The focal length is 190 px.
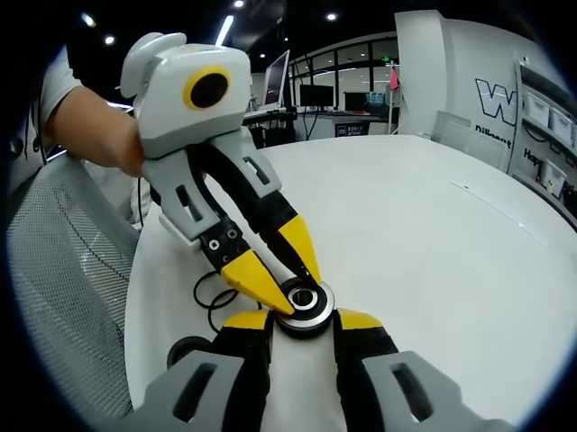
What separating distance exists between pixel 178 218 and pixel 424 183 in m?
0.386

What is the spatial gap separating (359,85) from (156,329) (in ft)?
13.579

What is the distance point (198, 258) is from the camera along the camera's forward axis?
17.7 centimetres

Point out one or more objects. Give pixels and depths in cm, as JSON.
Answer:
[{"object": "metal wheel", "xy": [306, 309], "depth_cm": 11.0}]

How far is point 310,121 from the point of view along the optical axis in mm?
2039

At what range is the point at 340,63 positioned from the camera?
2.927m

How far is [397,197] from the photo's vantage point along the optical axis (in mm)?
261

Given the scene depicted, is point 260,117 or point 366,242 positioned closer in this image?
point 366,242

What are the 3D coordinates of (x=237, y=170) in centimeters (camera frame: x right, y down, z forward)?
(-3.8, -3.2, 11.5)

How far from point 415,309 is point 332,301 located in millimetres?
70

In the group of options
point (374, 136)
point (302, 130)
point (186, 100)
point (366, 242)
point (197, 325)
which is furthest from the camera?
point (302, 130)

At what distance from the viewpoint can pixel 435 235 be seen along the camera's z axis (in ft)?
0.598

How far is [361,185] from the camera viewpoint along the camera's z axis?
0.970 feet

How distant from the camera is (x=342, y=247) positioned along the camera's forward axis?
0.181 meters

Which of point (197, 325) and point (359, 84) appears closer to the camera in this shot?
point (197, 325)

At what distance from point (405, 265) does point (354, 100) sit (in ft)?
10.789

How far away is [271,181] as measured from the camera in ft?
0.413

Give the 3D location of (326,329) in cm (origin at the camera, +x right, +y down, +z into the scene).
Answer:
(2.0, 7.4, 11.3)
